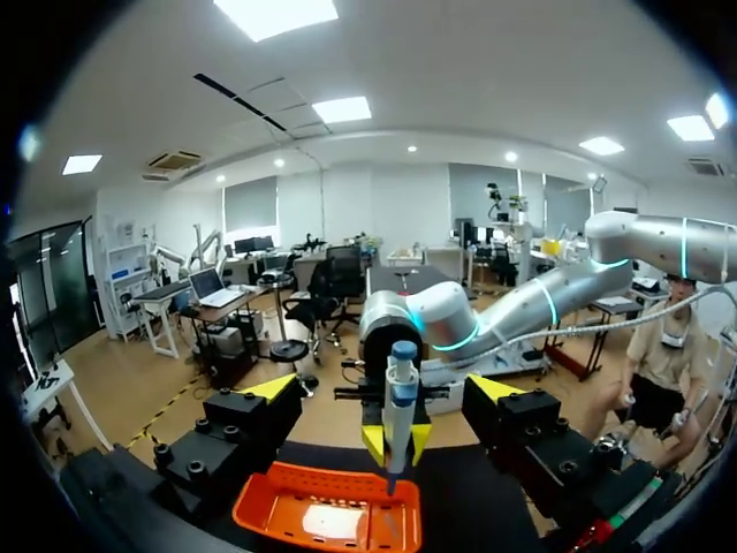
Depth to the spot at <464, 275>, please.
[1] 15 feet [2] 55 feet [3] 29 feet [4] 8 feet
[1] 15 feet

Is it the pipette near <399, 399> or the spot at <410, 174> that's farther from the camera?
[1] the spot at <410, 174> [2] the pipette near <399, 399>
[1] the spot at <410, 174>

How far does the spot at <279, 139> lie from the point of view of this shot?
[1] 23 feet [2] 36 feet [3] 15 feet [4] 9 feet
[4] 9 feet

